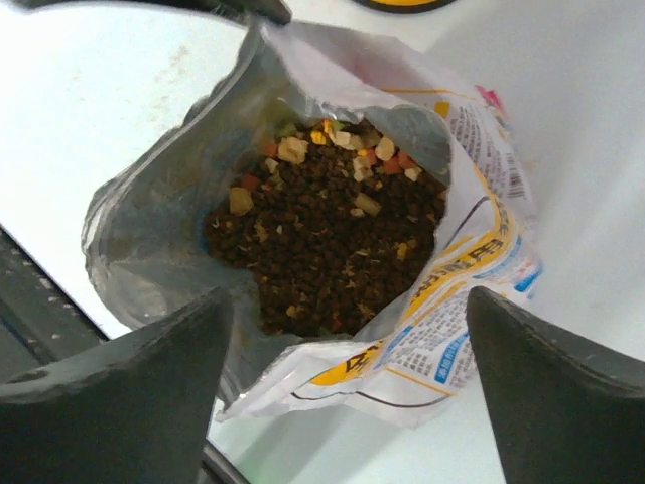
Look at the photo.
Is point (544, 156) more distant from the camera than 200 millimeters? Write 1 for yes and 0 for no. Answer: 1
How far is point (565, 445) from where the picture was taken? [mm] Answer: Around 78 millimeters.
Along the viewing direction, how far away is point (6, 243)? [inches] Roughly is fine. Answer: Around 19 inches.
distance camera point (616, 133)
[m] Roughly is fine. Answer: Around 0.43 meters.
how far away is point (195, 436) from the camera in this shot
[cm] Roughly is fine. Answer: Around 12 centimeters.
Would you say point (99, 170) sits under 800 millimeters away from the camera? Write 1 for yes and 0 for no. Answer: 1
